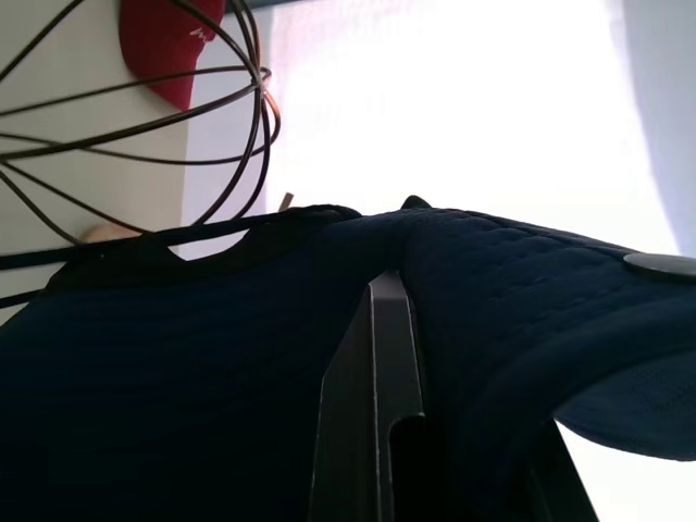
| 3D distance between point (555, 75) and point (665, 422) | 79.5 centimeters |
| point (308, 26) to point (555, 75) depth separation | 12.0 centimeters |
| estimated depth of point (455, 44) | 77.8 centimeters |
